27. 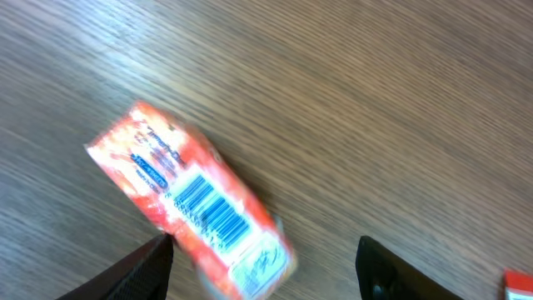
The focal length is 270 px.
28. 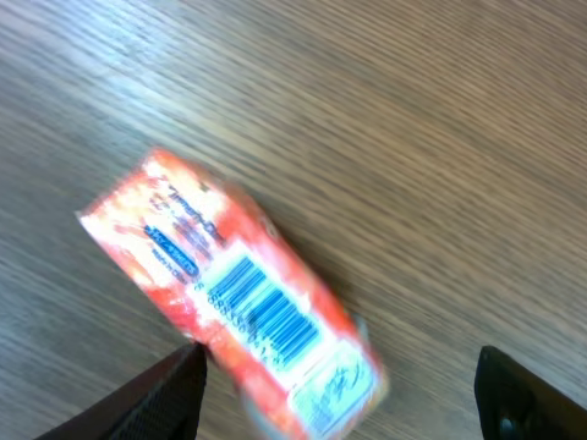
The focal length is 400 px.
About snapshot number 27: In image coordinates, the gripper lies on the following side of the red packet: right.
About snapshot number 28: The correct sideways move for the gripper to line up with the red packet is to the left.
